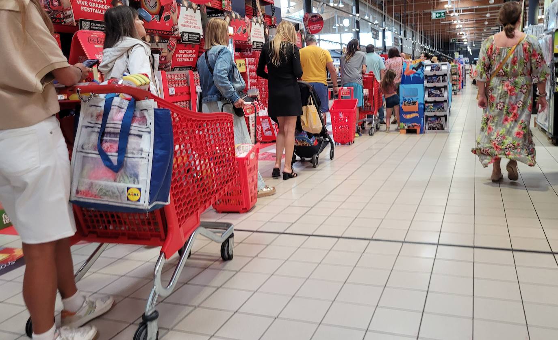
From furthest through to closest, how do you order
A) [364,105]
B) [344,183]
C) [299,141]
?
[364,105] > [299,141] > [344,183]

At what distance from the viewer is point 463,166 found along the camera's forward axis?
18.5 feet

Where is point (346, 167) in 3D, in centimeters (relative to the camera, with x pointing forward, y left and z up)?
(595, -85, 3)

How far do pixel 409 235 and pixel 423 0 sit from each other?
25.6m

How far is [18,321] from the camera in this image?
7.93 ft

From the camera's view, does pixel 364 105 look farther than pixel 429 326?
Yes

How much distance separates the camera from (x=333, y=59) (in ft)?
56.4

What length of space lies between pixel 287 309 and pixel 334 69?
486 cm

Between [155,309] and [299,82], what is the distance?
377cm

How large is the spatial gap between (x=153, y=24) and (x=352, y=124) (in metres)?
3.72

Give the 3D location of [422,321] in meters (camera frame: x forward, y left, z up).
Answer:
(2.16, -0.66, -0.70)

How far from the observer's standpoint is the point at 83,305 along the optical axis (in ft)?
7.42

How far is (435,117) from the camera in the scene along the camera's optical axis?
8.85 metres

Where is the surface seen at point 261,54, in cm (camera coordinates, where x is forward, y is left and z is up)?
(517, 19, 127)

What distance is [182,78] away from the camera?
555 cm

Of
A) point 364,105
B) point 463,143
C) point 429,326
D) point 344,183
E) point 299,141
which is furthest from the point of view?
point 364,105

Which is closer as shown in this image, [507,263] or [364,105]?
[507,263]

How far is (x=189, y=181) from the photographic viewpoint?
231 cm

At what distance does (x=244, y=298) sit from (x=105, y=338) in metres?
0.71

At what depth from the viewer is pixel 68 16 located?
12.7ft

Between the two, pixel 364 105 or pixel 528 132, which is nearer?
pixel 528 132

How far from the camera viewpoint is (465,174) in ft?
17.0

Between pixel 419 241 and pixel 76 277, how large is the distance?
215 cm
